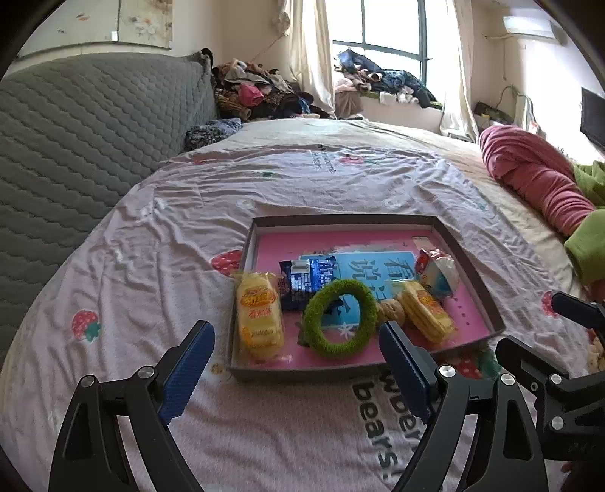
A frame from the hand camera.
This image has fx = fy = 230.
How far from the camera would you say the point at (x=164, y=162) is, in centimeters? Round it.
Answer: 65 centimeters
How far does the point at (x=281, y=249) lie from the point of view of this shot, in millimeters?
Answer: 332 millimeters
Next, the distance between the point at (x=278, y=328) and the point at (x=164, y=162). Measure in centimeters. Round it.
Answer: 74 centimeters
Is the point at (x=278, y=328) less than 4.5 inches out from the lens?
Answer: Nope
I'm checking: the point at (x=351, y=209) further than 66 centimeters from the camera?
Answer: Nope
